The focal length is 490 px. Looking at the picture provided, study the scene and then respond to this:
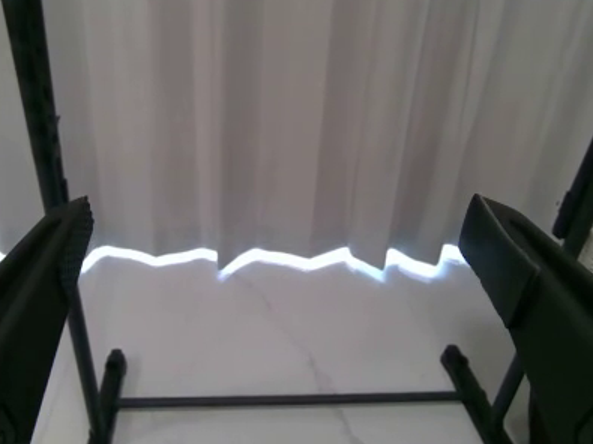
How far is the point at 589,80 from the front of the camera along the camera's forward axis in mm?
1270

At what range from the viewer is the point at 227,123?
1.200 metres

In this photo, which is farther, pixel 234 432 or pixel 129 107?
pixel 129 107

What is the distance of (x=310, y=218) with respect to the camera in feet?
4.478

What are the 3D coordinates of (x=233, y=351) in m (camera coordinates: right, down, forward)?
(-0.140, 0.285, 1.061)

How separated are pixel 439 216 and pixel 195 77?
75.5cm

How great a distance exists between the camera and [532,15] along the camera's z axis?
117.3 centimetres

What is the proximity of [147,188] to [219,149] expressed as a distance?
226 millimetres

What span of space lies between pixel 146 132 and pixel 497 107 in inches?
34.66

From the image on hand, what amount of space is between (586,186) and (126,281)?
3.235 ft

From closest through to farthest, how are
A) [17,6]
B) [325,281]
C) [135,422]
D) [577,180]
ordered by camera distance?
[17,6], [577,180], [135,422], [325,281]

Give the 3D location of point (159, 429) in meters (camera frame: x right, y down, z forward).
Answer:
(-0.250, 0.381, 0.865)

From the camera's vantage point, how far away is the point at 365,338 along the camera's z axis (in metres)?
1.150

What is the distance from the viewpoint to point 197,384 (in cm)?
97.2

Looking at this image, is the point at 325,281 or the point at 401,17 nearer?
the point at 401,17

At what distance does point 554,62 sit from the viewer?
1232mm

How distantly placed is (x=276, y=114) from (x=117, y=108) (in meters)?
0.390

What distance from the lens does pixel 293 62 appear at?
1.152m

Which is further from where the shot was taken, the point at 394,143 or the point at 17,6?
the point at 394,143

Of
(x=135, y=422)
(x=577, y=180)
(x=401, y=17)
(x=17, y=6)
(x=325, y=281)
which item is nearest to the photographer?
(x=17, y=6)

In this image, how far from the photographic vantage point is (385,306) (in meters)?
1.254

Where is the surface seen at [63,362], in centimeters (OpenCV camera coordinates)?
(-47.7, 28.9, 94.9)

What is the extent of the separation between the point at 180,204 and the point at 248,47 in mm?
449
